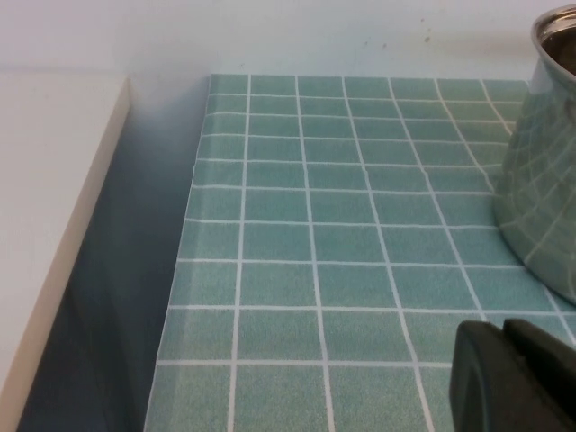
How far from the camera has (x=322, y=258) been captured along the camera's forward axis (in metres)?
0.35

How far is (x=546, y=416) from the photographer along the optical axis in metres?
0.07

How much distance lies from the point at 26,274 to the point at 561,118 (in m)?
0.32

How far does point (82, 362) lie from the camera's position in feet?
2.63

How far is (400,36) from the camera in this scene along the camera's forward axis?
52.9cm

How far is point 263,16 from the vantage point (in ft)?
1.68

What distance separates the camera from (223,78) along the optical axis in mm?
540

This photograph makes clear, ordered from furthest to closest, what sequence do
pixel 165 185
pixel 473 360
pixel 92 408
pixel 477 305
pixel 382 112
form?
pixel 92 408 → pixel 165 185 → pixel 382 112 → pixel 477 305 → pixel 473 360

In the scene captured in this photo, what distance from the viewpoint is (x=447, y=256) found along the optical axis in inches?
14.05

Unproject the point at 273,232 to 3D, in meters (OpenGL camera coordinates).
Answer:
(-0.008, -0.007, -0.367)

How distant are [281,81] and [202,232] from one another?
24.0 centimetres

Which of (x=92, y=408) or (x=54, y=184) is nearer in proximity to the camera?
(x=54, y=184)

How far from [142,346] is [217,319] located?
20.77 inches

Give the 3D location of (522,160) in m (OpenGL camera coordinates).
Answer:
(0.149, 0.039, -0.345)

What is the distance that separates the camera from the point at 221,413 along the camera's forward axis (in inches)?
10.28

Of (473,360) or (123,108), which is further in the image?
(123,108)

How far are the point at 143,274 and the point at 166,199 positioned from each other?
12.6 cm

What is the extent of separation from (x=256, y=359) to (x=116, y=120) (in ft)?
1.00

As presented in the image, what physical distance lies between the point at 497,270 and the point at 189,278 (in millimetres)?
194

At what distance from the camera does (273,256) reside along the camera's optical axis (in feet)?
1.14

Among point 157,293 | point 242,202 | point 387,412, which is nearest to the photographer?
point 387,412

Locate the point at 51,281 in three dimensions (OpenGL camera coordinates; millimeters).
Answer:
(-143, -36, -335)

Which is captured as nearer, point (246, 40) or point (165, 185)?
point (246, 40)
